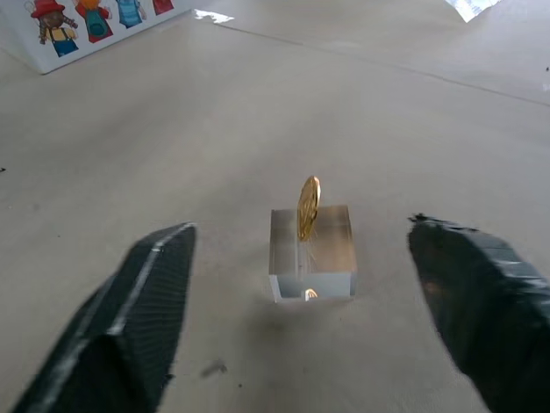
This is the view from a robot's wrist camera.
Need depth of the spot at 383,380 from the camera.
Looks like 102 mm.

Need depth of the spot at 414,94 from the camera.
Looks like 207 mm.

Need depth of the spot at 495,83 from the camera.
Looks like 206 mm.

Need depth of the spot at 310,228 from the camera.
Looks like 120 mm.

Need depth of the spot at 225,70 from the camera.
Looks like 252 mm.

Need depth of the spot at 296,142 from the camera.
Looks like 187 mm.

